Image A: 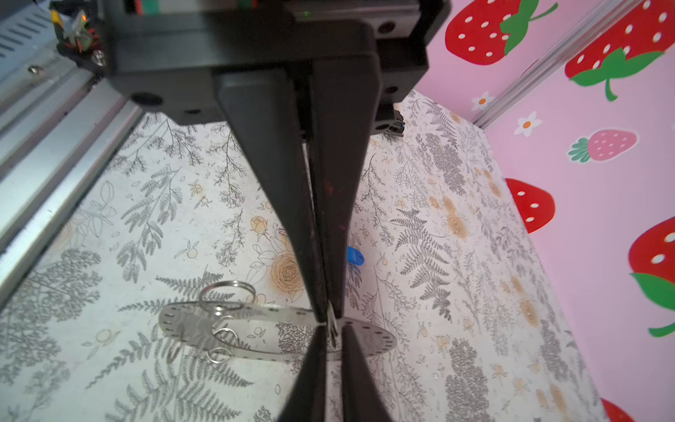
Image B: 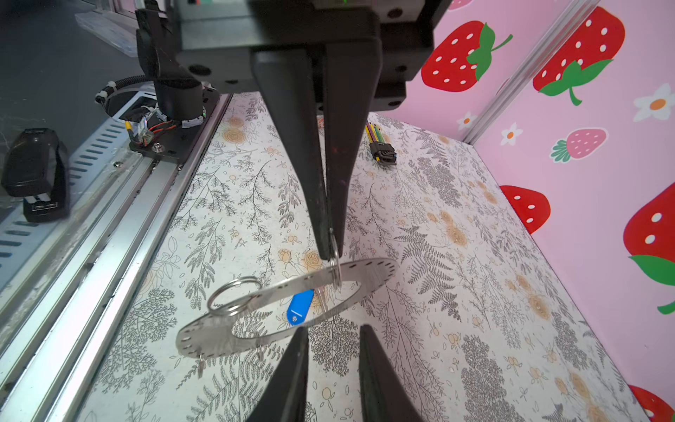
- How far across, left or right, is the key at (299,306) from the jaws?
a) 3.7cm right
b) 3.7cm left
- b) 3.7cm left
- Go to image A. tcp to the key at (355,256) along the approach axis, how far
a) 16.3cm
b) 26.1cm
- a) 16.3cm
